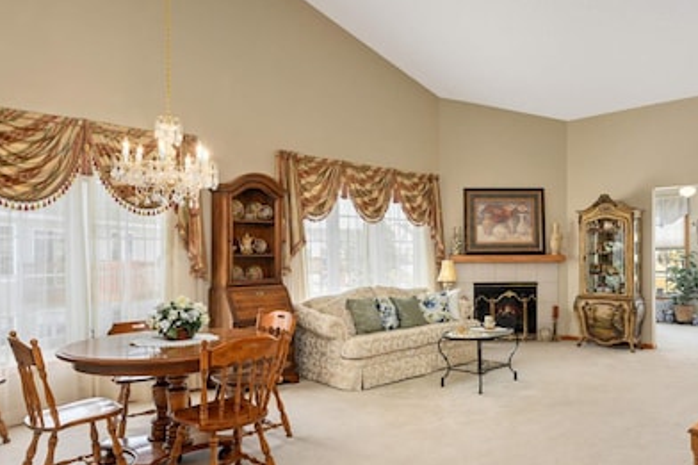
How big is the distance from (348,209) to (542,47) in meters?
2.89

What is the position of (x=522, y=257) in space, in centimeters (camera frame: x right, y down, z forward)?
(244, 35, 786)

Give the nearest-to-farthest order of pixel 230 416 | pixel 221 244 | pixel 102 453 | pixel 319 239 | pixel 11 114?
pixel 230 416 < pixel 102 453 < pixel 11 114 < pixel 221 244 < pixel 319 239

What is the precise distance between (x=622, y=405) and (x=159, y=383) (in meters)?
3.66

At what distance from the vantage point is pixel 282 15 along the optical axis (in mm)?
6559

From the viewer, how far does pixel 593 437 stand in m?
3.91

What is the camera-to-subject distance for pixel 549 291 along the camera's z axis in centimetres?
798

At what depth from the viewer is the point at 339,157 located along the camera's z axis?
703 cm

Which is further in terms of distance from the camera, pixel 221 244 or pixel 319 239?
pixel 319 239

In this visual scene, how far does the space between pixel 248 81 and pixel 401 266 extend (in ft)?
9.96

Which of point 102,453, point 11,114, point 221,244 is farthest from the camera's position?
point 221,244

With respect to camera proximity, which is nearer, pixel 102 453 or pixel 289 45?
pixel 102 453

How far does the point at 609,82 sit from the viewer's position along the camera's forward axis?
6.68 m

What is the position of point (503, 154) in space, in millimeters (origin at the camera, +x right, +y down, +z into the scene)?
(2218, -1116, 8119)

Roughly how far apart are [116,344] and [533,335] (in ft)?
19.3

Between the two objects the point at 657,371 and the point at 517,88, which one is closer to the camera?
the point at 657,371

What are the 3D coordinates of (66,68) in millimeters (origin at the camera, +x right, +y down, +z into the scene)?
(-2283, -1337, 5096)

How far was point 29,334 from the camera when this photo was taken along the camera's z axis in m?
4.92

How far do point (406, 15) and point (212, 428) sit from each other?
479cm

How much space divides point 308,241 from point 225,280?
1.26 meters

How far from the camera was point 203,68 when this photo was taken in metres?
5.93

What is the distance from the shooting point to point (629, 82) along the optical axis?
21.7 feet

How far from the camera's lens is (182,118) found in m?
5.75
